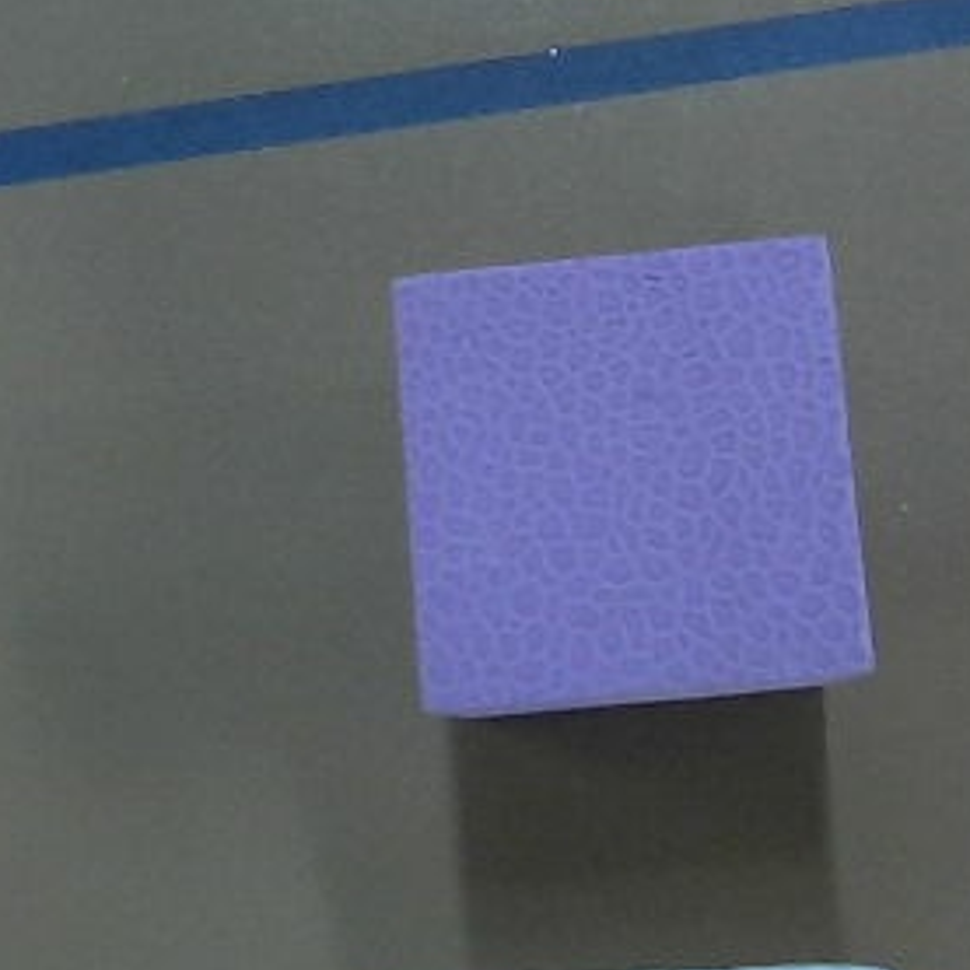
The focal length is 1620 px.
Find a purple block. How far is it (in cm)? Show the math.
Pixel: (628, 421)
Edge pixels: (605, 256), (650, 699)
Size in pixels = sqrt((650 - 605)^2 + (699 - 256)^2) = 445 px
Real size: about 6.1 cm
Distance from the camera = focal length * real size / size in pixels = 1620 * 6.1 / 445 = 22.2 cm
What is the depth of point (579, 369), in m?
0.222
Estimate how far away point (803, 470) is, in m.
0.219
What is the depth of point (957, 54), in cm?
28.5
